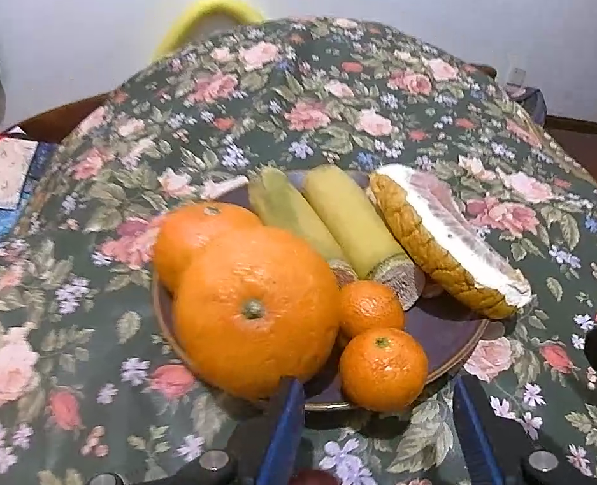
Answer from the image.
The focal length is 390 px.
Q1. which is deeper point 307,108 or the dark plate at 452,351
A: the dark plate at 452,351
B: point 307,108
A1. B: point 307,108

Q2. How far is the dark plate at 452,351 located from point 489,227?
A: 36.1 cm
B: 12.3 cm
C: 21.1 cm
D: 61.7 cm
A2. B: 12.3 cm

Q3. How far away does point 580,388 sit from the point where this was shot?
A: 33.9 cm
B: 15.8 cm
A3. B: 15.8 cm

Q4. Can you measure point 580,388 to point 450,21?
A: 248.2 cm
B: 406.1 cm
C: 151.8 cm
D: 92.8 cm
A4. C: 151.8 cm

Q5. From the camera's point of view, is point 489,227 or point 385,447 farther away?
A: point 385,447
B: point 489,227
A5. B: point 489,227

